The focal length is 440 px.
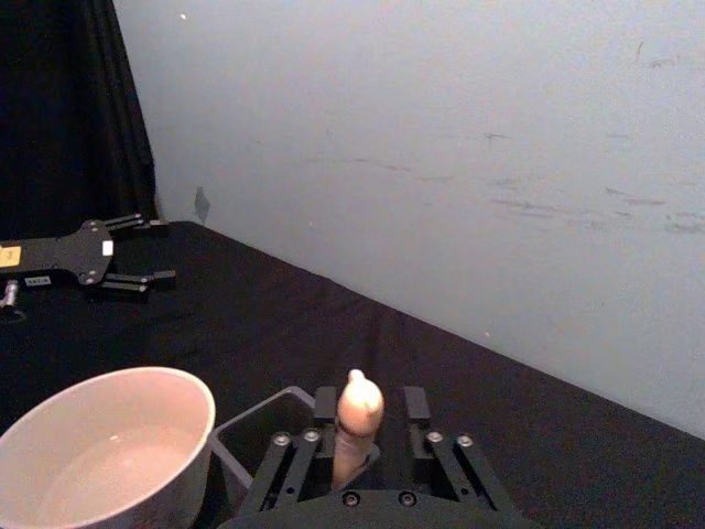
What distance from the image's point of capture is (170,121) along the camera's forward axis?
0.84 metres

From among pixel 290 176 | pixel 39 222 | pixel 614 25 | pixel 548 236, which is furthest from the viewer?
pixel 39 222

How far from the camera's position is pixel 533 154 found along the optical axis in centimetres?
37.6

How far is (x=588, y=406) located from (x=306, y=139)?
1.453ft

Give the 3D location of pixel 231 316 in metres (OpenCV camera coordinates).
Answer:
(-0.148, 0.065, 0.544)

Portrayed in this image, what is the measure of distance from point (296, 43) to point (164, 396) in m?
0.43

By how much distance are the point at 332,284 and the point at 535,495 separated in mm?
365

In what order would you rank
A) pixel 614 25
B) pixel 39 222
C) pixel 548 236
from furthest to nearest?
1. pixel 39 222
2. pixel 548 236
3. pixel 614 25

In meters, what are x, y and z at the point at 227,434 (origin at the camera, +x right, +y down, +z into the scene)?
(-0.055, 0.076, 0.193)

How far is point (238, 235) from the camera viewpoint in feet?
2.59

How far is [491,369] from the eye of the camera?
42.7 cm

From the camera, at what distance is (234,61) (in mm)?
639

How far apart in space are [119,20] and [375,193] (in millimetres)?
720

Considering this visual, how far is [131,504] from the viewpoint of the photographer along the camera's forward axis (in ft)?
0.73

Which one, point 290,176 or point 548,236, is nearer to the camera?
point 548,236

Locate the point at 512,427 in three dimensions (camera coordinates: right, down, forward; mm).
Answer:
(137, 137, 364)

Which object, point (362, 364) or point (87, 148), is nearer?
point (362, 364)

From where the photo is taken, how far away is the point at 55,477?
0.950 ft

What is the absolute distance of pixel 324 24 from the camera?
496 millimetres

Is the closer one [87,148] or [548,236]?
[548,236]

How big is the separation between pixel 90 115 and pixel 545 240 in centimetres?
91.8

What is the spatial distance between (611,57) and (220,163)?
60.9cm

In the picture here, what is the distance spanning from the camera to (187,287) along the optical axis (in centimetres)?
62.6
